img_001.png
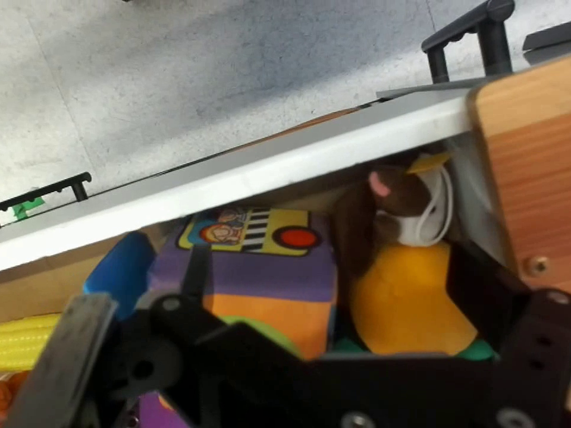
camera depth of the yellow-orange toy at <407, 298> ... 20.2 cm
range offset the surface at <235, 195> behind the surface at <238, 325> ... 9.4 cm
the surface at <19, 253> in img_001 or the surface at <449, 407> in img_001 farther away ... The surface at <19, 253> in img_001
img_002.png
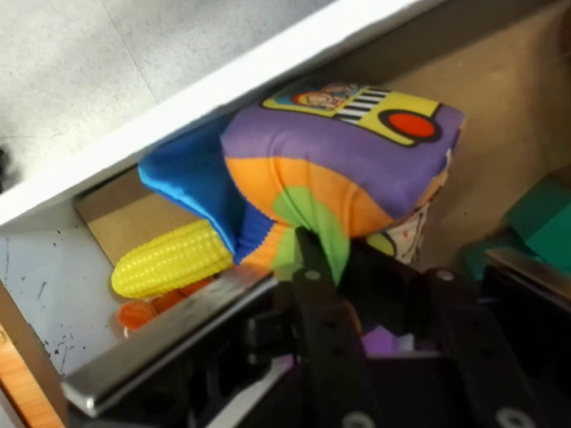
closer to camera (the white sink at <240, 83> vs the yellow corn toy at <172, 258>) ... The white sink
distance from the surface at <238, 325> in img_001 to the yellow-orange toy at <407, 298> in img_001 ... 12.7 cm
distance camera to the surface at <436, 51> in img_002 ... 20.8 cm
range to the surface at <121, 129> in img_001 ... 75.3 cm
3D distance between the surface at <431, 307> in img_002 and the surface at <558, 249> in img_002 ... 13.3 cm
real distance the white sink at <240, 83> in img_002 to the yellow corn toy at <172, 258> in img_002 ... 11.7 cm
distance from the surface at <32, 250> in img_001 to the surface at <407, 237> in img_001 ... 17.2 cm
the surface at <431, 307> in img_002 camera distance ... 10.8 cm
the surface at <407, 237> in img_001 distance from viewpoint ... 20.2 cm
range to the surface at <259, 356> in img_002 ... 12.1 cm
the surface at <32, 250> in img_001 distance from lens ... 19.5 cm
